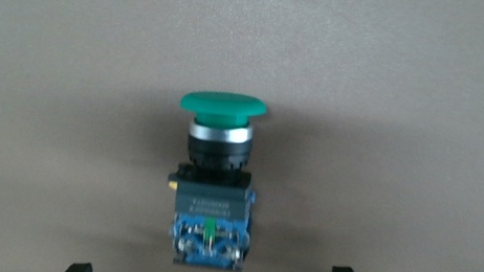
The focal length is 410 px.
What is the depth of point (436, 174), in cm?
19.8
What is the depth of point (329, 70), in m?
0.20
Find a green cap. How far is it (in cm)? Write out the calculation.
Pixel: (222, 111)
Edge pixels: (193, 110), (265, 110)
Apparent size = 265 − 193 = 72 px
Real size ≈ 3.1 cm
Depth = focal length × real size / apparent size = 410 × 3.1 / 72 = 17.7 cm
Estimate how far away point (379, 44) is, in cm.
19.3
